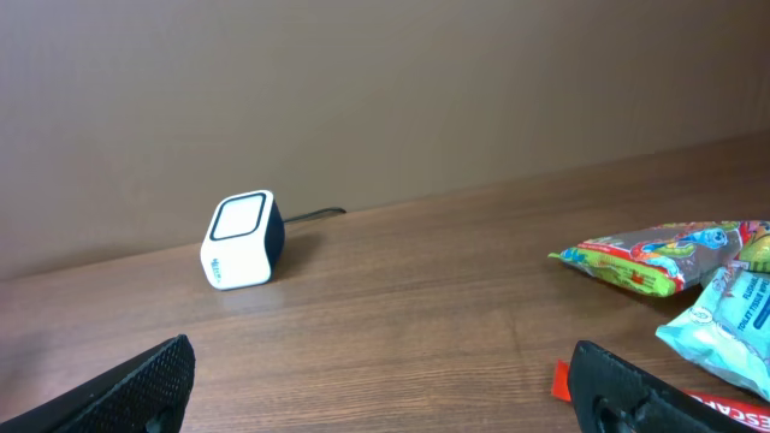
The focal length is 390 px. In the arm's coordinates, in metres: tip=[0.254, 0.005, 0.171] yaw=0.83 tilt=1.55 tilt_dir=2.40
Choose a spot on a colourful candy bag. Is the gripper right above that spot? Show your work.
Colourful candy bag: at (717, 334)
Going straight down, the gripper lands: below the picture
Gap right in the picture: about 0.188 m
Gap up in the picture: about 0.123 m
Picture right, in the arm's axes = (cos(yaw), sin(yaw)) = (cos(0.83), sin(0.83)) = (0.675, 0.738)
Picture up, in the arm's axes = (-sin(yaw), cos(yaw)) = (-0.738, 0.675)
Move = gap right * picture right + gap up * picture up = 0.188 * (0.675, 0.738) + 0.123 * (-0.738, 0.675) = (0.036, 0.222) m
Target = tip + move = (0.254, 0.005) + (0.036, 0.222) = (0.290, 0.227) m
Length of the move = sqrt(0.036^2 + 0.222^2) = 0.225 m
Lined up (within 0.02 m)? 0.225 >= 0.02, so no
